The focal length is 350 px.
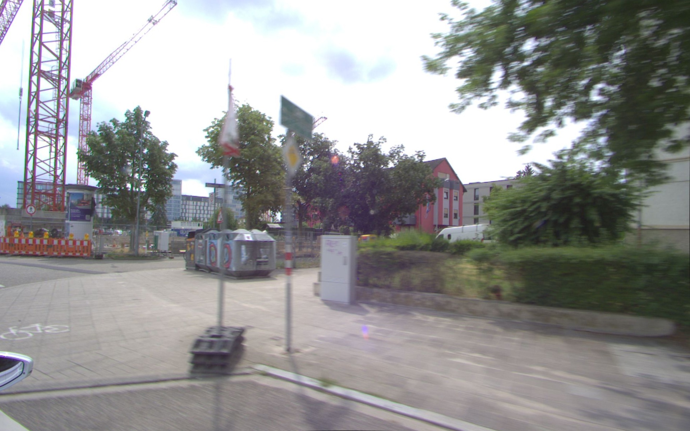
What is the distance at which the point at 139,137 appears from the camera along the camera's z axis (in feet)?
76.3

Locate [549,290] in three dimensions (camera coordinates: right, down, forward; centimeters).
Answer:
(364, 117, 629)

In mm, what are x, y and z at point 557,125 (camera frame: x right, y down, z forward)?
(4038, -1764, 6700)

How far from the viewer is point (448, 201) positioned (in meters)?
54.9

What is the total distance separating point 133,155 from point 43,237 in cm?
704

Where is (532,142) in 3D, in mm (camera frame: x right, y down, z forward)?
(3105, -1275, 5860)

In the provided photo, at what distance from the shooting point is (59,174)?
2920cm

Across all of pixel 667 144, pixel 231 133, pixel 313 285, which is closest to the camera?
pixel 231 133

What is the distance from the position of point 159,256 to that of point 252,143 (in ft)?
38.4

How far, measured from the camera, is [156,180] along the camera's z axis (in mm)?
24030

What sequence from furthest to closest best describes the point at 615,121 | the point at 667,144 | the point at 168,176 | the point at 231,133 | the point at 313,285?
the point at 168,176 > the point at 313,285 > the point at 615,121 > the point at 667,144 > the point at 231,133

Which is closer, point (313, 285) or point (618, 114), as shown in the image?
point (618, 114)

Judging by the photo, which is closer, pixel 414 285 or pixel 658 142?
pixel 658 142

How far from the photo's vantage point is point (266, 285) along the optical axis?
10019mm

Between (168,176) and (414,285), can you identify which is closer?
(414,285)

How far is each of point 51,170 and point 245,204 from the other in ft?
74.2

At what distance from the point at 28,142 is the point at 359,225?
89.7ft

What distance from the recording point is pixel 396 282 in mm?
8436

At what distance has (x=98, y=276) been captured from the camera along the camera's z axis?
40.2 ft

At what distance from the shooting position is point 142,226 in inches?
901

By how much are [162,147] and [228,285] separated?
16.9m

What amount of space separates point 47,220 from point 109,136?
10.2 m

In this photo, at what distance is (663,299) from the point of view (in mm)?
5548
